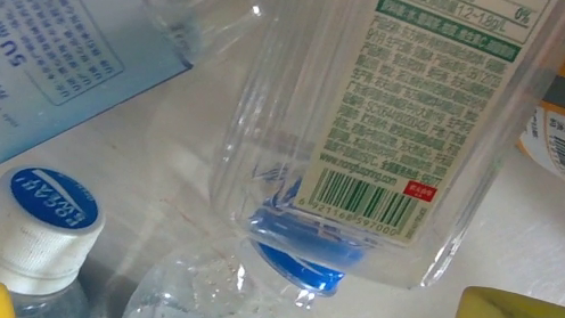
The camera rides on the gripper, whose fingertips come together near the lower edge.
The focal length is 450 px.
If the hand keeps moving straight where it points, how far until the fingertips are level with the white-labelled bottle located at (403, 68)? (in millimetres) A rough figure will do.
8 millimetres.
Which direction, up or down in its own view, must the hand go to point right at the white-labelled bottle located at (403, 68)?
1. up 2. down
1
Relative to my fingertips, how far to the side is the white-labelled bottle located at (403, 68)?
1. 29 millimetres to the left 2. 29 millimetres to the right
2
